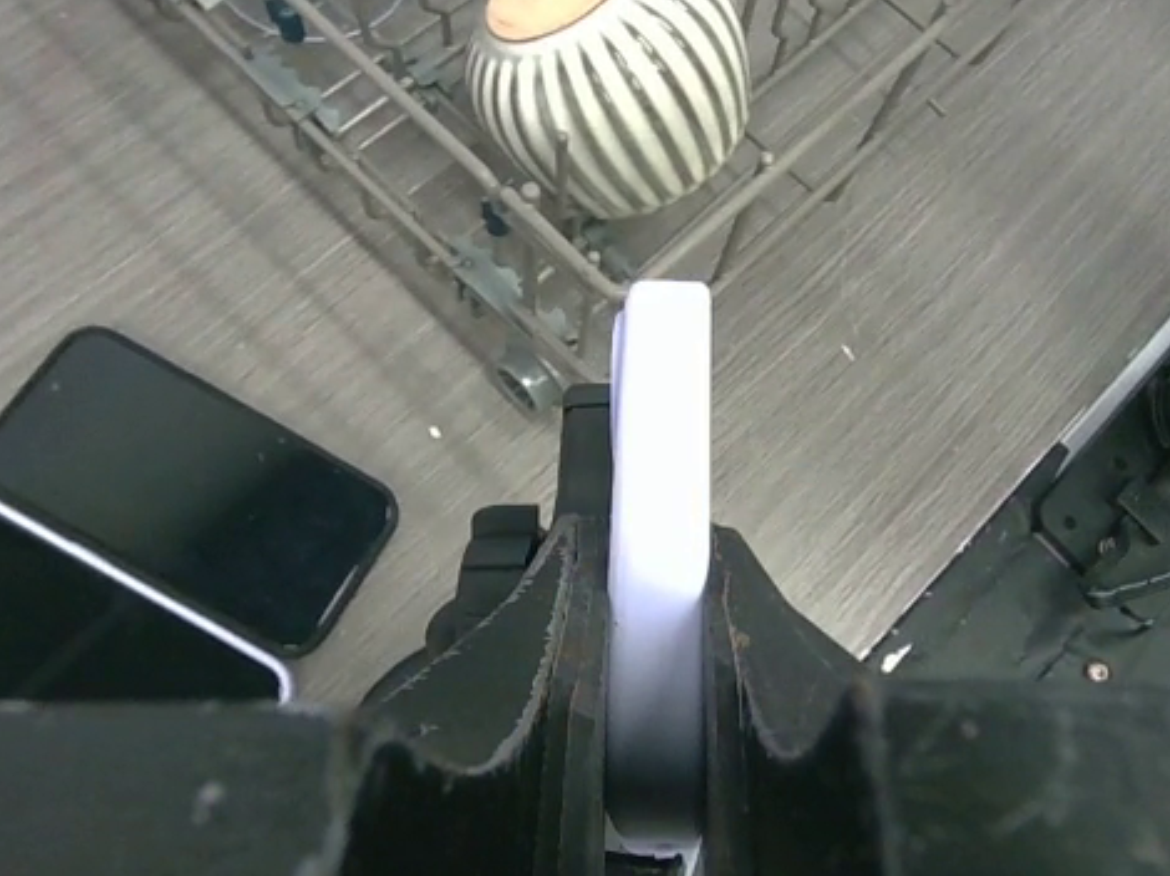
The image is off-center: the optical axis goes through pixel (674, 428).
Give the 3D coordinates of the phone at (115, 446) relative to the camera origin, in inches, with the axis convention x right, y down, z forward.

(-8.4, 0.3, 14.5)

how far is the striped mug from the camera along each axis (x right, y down, z forward)? give three numbers in inches.

(-0.8, -4.8, 12.2)

